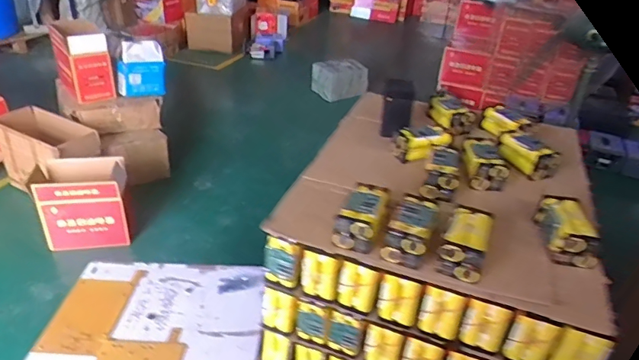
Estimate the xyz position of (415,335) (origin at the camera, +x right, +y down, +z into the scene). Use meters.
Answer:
(0.195, 0.315, 0.940)

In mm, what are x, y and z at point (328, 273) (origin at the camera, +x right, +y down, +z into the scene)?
(18, 189, 942)

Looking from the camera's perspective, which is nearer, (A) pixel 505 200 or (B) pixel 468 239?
(B) pixel 468 239

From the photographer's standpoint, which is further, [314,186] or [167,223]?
[167,223]

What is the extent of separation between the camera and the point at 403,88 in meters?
1.40

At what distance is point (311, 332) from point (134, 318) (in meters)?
0.58

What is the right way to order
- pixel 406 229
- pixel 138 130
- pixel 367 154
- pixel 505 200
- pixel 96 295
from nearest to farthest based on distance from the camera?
pixel 406 229, pixel 505 200, pixel 367 154, pixel 96 295, pixel 138 130

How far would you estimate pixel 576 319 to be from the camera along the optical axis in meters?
0.80

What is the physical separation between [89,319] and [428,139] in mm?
1063

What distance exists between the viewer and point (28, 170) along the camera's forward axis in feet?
8.20

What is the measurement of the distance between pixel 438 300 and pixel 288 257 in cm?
30.6

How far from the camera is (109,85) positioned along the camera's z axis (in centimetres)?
262.7

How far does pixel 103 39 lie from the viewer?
253.0 centimetres

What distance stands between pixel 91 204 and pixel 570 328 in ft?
6.72

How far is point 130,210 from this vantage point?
2.33 m

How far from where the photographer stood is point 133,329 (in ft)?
4.27

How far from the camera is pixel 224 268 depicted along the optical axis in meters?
1.51

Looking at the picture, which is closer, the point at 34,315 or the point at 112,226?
the point at 34,315

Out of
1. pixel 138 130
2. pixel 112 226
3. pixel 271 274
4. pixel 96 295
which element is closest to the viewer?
pixel 271 274

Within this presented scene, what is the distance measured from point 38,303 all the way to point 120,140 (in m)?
0.96

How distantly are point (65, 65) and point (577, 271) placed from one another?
264.4 centimetres

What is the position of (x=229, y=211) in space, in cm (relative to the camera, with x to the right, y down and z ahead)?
(-49.4, 17.4, 256.3)

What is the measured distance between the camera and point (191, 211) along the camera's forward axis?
2.57 metres
